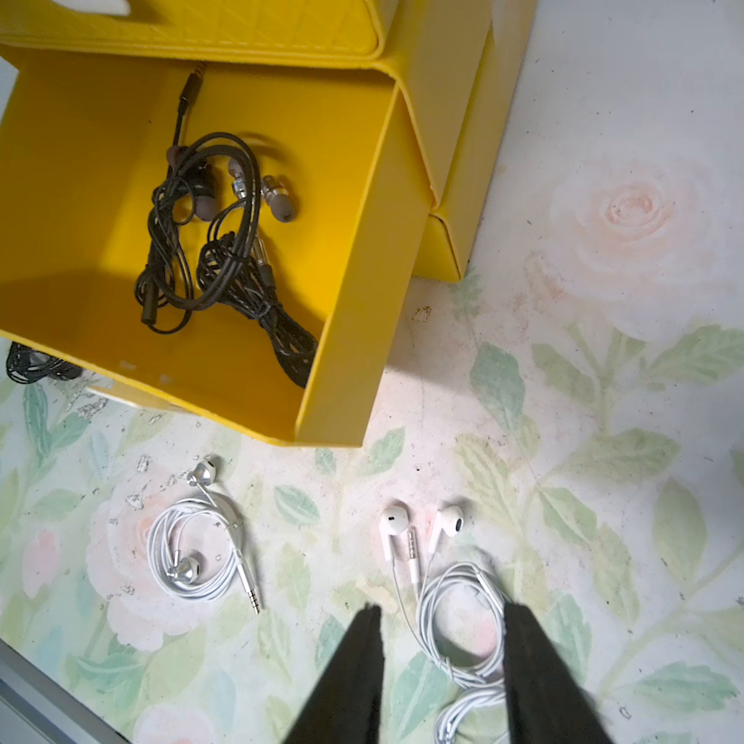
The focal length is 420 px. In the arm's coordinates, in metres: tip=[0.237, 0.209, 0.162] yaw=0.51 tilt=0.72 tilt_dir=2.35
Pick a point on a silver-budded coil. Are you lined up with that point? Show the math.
Silver-budded coil: pixel (199, 547)
Going straight down, the gripper lands at: (493, 544)
Error right in the image ≈ -0.195 m
Error up in the image ≈ -0.009 m
Image right, in the arm's axes = (cos(yaw), sin(yaw)) = (cos(0.51), sin(0.51)) = (0.873, 0.488)
Image up, in the arm's axes = (-sin(yaw), cos(yaw)) = (-0.488, 0.873)
Move = error right · image right + error up · image up = -0.195 · (0.873, 0.488) + (-0.009) · (-0.488, 0.873) = (-0.166, -0.103) m
Target = tip + move = (0.237, 0.209) + (-0.166, -0.103) = (0.071, 0.106) m
Distance to move = √((-0.166)² + (-0.103)²) = 0.195 m
Lined up (within 0.02 m)? 0.195 ≥ 0.02, so no
